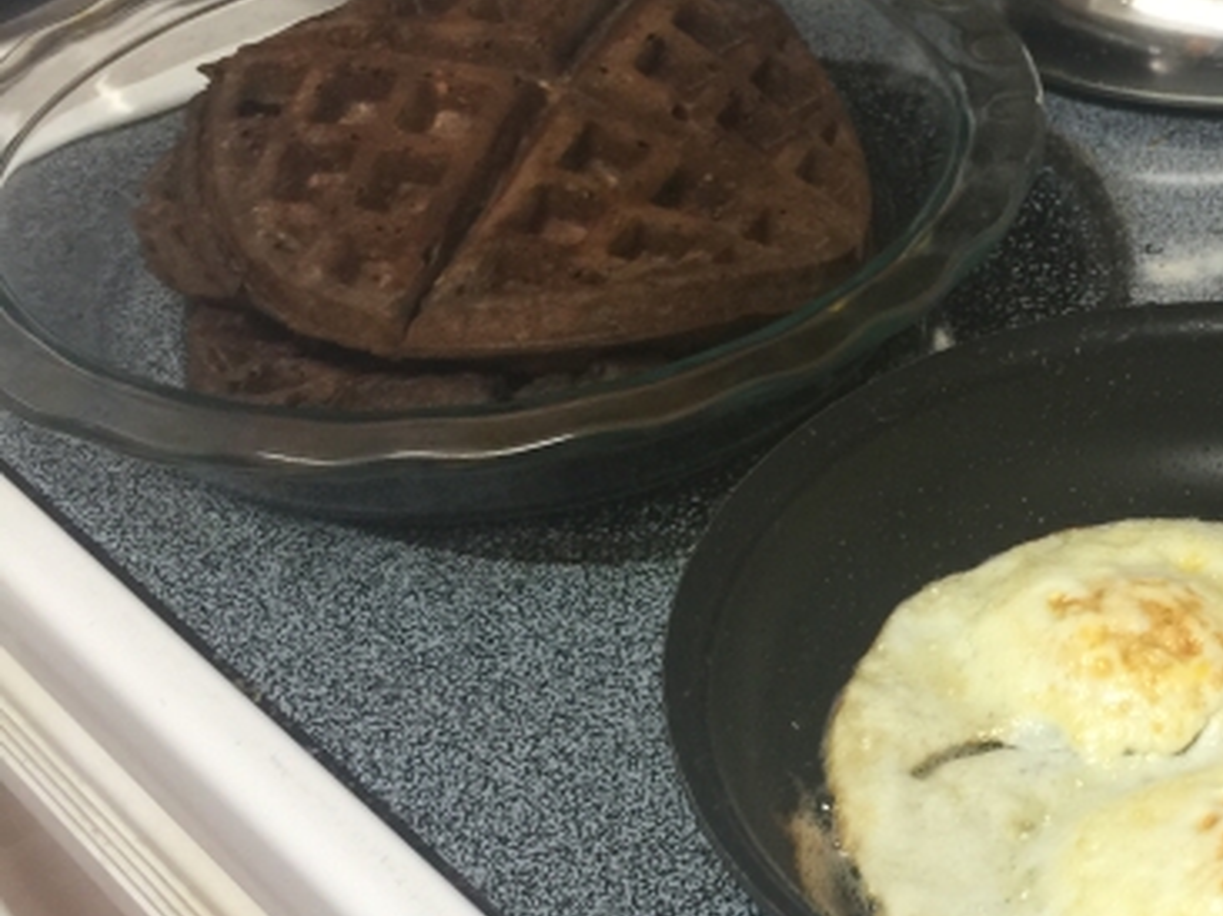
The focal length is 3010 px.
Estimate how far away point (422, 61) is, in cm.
75.8
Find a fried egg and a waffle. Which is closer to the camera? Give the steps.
Fried egg: pixel (1147, 793), depth ~ 62.6 cm
Waffle: pixel (519, 162), depth ~ 73.8 cm
Compare the depths: 62.6 < 73.8
Closer: fried egg
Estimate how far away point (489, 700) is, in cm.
67.5
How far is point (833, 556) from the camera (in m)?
0.679
